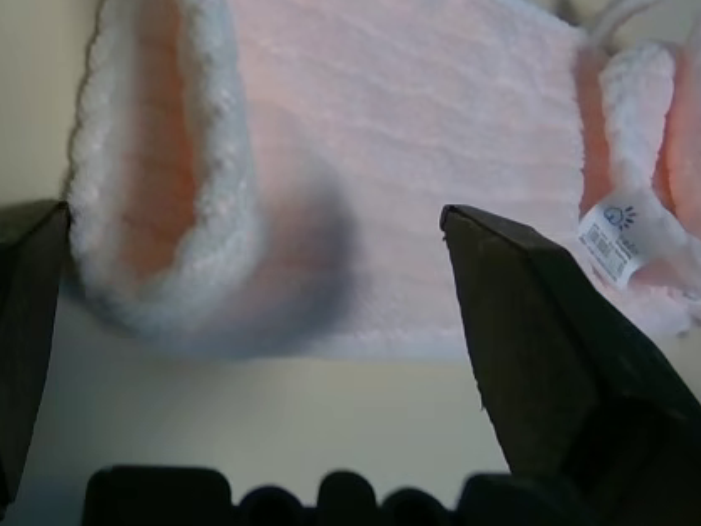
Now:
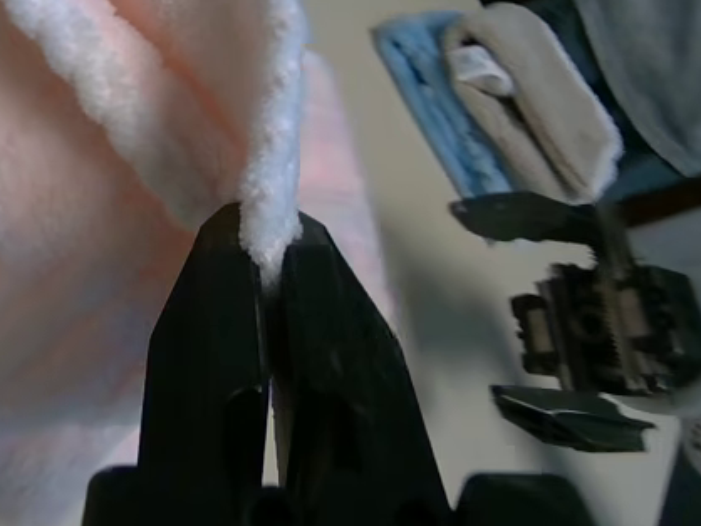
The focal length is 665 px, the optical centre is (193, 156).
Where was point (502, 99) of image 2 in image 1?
out of view
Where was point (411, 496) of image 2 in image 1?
on the gripper
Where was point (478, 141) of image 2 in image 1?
out of view
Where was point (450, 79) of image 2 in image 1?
out of view
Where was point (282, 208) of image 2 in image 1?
moved
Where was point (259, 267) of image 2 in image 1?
on the gripper
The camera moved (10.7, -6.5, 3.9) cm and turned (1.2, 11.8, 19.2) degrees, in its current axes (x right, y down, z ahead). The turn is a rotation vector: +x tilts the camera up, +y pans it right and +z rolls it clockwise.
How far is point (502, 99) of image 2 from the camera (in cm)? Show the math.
In image 1: out of view, so can't triangulate
Depth ≈ 46.0 cm
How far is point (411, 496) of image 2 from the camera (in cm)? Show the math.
In image 1: it moves with the camera, so can't triangulate
Depth ≈ 6.3 cm
